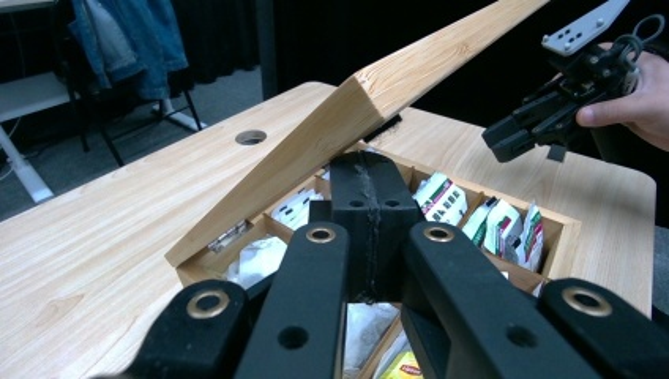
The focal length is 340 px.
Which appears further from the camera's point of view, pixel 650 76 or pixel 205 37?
pixel 205 37

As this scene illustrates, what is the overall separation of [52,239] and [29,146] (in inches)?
76.22

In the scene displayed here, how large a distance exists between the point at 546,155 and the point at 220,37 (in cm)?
250.9

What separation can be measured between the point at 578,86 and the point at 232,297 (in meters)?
0.407

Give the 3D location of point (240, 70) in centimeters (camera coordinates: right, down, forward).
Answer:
(-75.5, -96.0, 274.4)

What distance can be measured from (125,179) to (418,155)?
407 millimetres

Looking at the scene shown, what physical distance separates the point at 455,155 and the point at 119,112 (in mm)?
2223

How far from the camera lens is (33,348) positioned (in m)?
0.276

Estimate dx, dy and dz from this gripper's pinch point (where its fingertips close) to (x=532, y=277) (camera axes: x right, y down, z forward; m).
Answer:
(0.133, 0.066, 0.130)

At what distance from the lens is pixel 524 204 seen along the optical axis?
0.297 meters

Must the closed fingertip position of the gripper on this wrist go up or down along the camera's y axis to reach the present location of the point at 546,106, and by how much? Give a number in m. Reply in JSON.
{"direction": "up", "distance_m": 0.088}

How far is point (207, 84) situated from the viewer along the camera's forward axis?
251.7 centimetres

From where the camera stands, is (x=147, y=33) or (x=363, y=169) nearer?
(x=363, y=169)

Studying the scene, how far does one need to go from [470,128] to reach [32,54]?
2169 millimetres

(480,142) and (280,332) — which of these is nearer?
(280,332)

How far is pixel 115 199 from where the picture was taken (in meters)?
0.425

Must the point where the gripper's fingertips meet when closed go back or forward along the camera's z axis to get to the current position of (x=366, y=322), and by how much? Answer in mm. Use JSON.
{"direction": "forward", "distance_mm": 115}

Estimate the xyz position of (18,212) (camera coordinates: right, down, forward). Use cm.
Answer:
(-134.4, 9.6, 144.3)

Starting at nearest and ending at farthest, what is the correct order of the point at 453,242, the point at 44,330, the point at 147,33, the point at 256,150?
1. the point at 453,242
2. the point at 44,330
3. the point at 256,150
4. the point at 147,33

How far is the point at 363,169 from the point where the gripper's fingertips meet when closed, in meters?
0.005

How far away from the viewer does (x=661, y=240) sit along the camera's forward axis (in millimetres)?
1164

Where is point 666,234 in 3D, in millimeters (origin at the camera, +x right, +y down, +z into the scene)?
(1155, 155, 1185)

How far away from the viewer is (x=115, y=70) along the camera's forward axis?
4.201 ft

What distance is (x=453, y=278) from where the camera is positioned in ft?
0.207

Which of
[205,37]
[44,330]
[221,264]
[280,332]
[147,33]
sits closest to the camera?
[280,332]

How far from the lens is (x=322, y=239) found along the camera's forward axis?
76 mm

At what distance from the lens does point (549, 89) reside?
38.0cm
